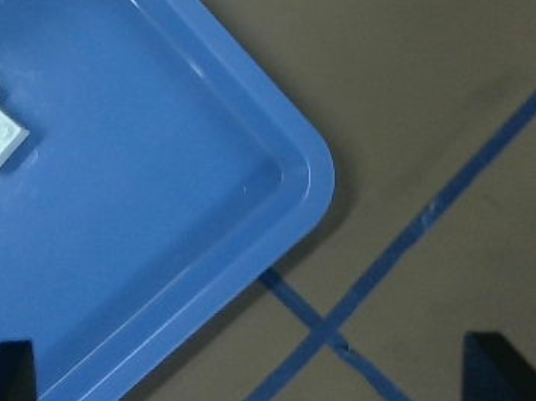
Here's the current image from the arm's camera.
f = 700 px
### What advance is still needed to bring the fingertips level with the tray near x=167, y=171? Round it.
~0.25m

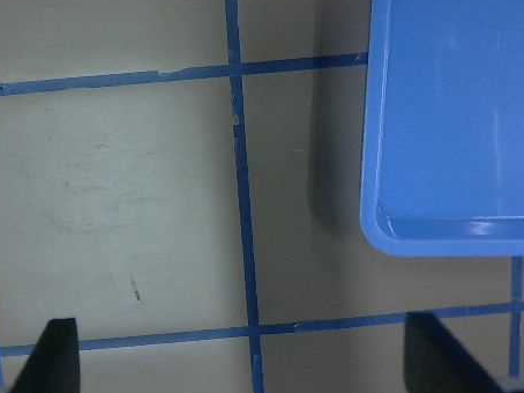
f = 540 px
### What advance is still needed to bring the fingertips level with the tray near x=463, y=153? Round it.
~0.30m

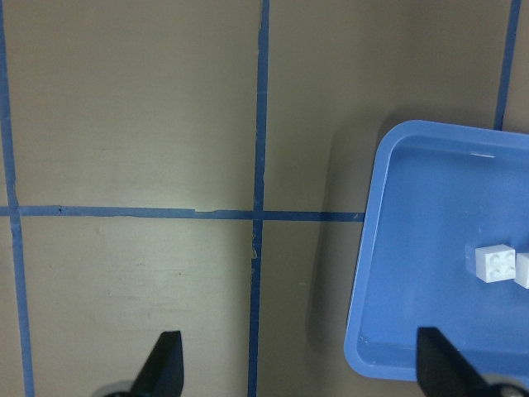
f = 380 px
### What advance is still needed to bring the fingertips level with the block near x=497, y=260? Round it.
~0.23m

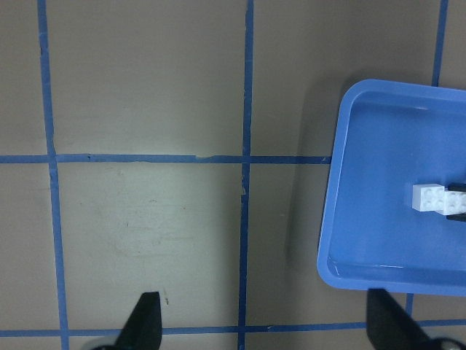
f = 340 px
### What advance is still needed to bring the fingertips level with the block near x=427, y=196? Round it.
~0.28m

